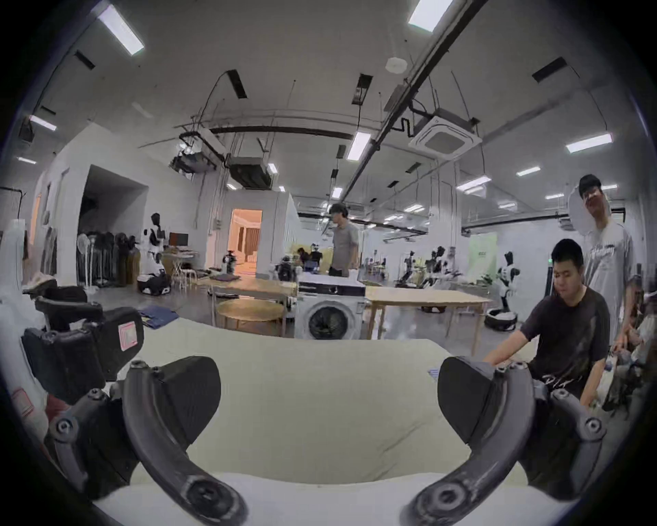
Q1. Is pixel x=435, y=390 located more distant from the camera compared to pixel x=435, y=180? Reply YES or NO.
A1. NO.

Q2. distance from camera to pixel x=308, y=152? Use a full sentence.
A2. Pixel x=308, y=152 has a depth from the camera of 7.10 meters.

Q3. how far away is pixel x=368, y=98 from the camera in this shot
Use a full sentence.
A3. From the viewpoint of this photo, pixel x=368, y=98 is 3.86 meters away.

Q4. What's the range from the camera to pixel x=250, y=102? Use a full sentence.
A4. Looking through the camera, pixel x=250, y=102 is about 4.02 meters away.

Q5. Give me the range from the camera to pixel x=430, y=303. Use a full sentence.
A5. From where the picture was taken, pixel x=430, y=303 is about 1.70 meters away.

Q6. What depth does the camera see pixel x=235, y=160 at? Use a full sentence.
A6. The camera is separated from pixel x=235, y=160 by 4.55 meters.

